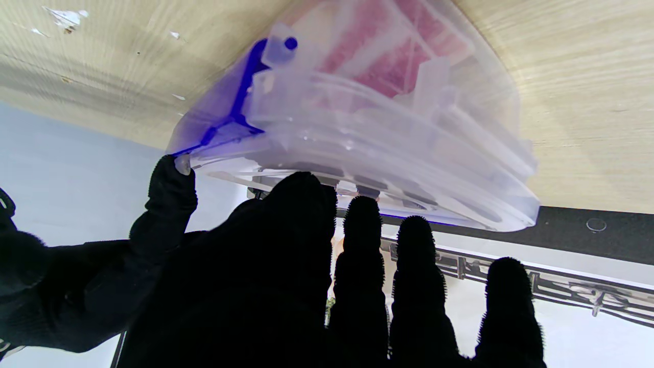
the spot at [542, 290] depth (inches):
16.5
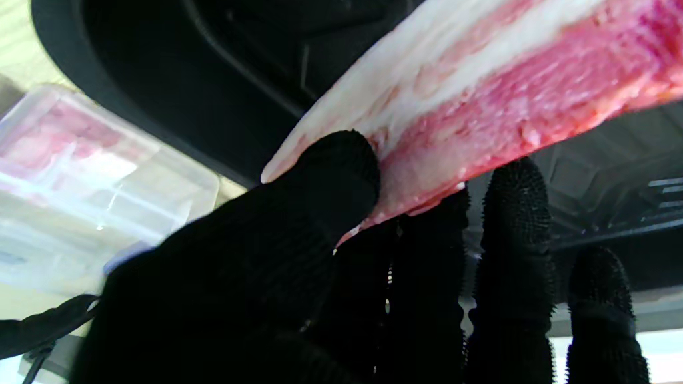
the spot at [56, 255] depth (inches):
17.6
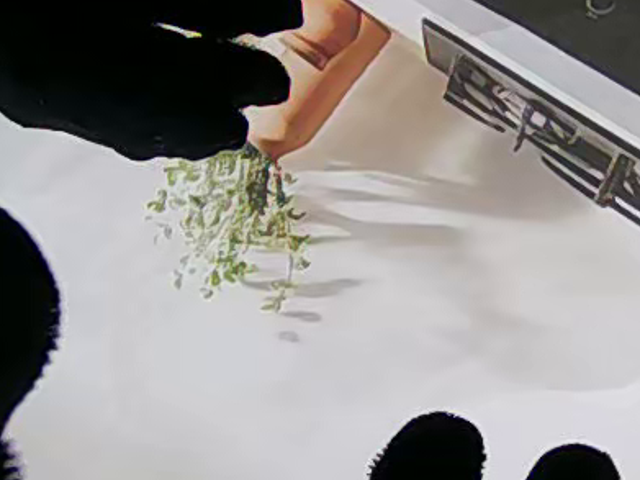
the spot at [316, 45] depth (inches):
29.3
